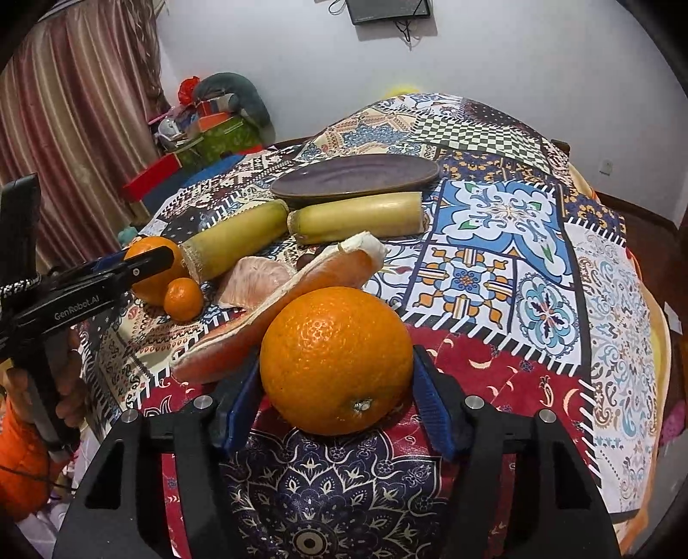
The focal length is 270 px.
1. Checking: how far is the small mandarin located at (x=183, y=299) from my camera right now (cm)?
17 cm
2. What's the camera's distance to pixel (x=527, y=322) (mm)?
129 mm
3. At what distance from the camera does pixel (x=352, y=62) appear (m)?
1.06 m
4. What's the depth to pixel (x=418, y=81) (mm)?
1026 mm
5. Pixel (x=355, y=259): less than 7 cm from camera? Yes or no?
no
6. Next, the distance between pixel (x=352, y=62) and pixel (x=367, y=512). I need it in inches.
64 in
